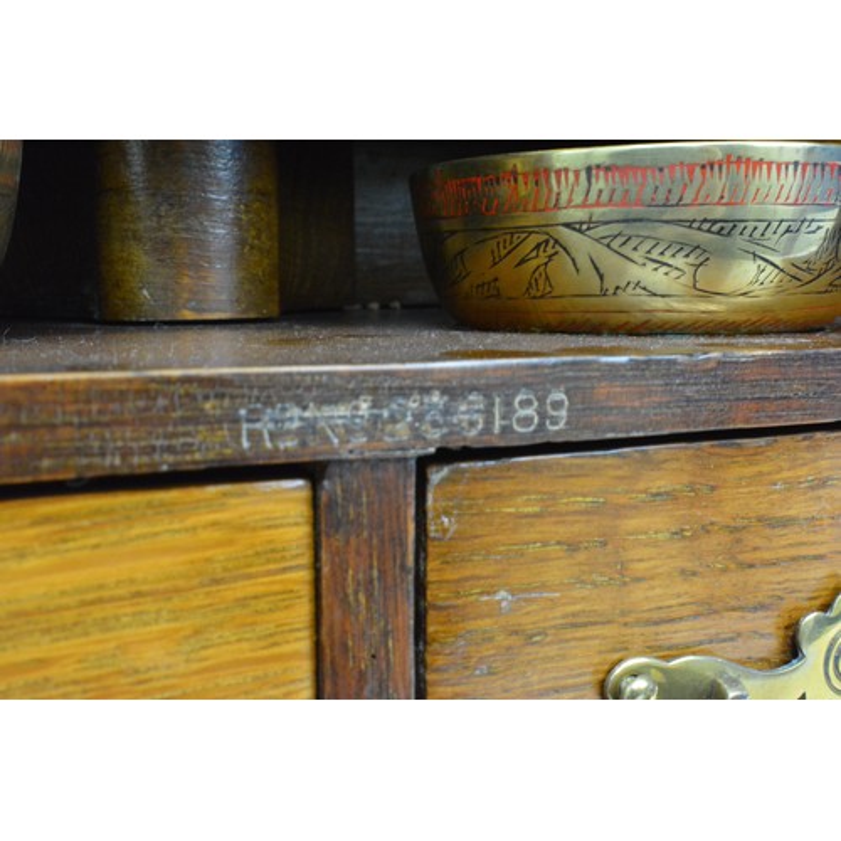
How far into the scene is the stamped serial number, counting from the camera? about 0.169m
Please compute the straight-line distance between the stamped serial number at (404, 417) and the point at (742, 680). about 0.059m
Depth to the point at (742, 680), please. about 0.189m
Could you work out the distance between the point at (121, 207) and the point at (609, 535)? about 0.112m
